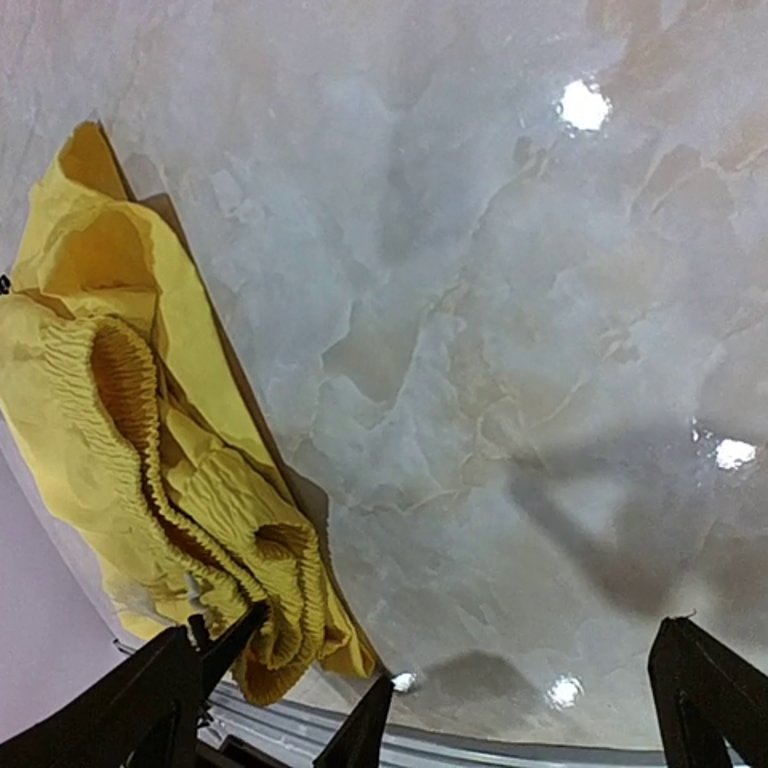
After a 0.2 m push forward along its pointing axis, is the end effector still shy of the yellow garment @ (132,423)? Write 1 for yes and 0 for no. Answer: 0
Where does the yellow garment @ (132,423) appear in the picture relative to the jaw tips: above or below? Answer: above
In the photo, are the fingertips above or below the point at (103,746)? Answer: above
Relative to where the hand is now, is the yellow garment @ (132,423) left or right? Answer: left
